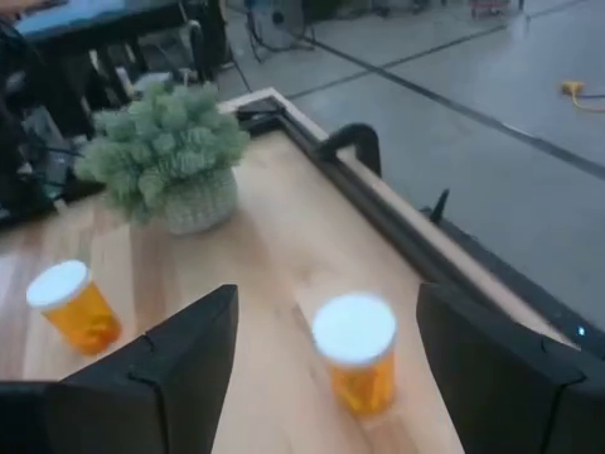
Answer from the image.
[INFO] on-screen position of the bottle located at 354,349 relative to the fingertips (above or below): below
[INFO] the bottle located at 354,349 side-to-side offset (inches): right: 0.9
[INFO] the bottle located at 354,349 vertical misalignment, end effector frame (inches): down: 3.0
